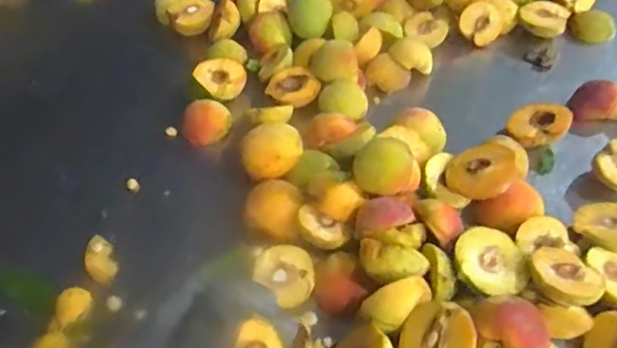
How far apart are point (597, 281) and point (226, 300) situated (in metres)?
0.329

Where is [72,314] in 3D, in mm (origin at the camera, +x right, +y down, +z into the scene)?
(-223, 133, 495)

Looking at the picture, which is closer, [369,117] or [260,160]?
[260,160]

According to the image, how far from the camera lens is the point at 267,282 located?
0.487 metres

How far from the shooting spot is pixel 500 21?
70.3 cm

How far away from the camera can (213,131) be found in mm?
630

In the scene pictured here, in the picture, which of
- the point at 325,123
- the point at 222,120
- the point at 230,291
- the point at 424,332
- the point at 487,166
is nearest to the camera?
the point at 230,291

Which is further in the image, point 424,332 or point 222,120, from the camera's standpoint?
point 222,120

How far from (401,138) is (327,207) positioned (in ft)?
0.396

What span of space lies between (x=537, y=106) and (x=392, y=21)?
0.706 ft

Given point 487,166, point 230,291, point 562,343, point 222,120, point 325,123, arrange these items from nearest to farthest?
1. point 230,291
2. point 562,343
3. point 487,166
4. point 325,123
5. point 222,120

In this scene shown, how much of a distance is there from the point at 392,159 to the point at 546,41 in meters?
0.349

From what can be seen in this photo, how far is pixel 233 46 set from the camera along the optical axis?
2.279ft

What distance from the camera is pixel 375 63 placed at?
2.209 ft

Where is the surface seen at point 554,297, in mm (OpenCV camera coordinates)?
(205, 103, 439)

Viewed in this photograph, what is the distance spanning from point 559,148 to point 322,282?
13.14 inches

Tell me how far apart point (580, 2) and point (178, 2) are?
57.3 cm

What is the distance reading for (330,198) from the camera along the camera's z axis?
518 mm

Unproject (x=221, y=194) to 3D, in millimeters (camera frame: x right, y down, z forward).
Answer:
(-111, 26, 672)

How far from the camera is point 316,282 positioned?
49.0cm

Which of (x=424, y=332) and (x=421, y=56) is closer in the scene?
(x=424, y=332)

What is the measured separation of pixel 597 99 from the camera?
2.028 ft

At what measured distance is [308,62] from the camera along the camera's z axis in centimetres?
66.8
